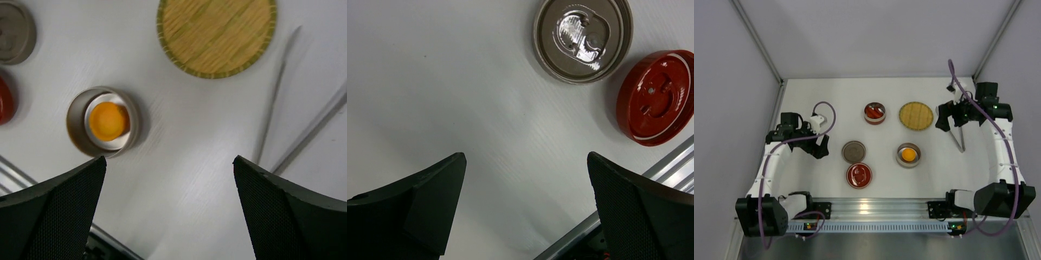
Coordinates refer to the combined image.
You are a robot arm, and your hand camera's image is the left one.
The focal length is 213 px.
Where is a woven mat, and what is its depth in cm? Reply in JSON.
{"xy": [217, 34], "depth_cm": 32.9}
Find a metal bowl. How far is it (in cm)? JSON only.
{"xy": [73, 126], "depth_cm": 34.2}
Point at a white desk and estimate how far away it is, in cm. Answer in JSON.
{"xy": [179, 108], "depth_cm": 35.6}
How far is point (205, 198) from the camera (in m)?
0.364
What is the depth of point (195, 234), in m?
0.373
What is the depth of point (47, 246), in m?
0.082
